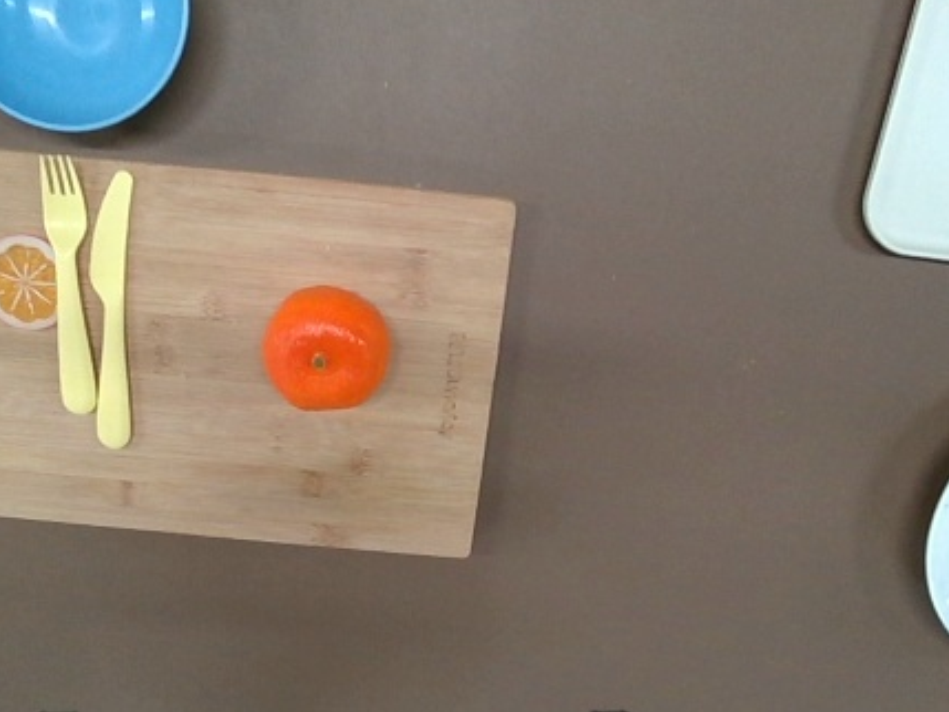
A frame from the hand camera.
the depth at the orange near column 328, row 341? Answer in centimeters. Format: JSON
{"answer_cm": 48.4}
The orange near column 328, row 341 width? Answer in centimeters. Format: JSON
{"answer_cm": 7.3}
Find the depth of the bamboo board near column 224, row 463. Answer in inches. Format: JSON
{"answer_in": 22.3}
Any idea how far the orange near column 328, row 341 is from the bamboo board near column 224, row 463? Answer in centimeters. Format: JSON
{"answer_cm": 13.4}
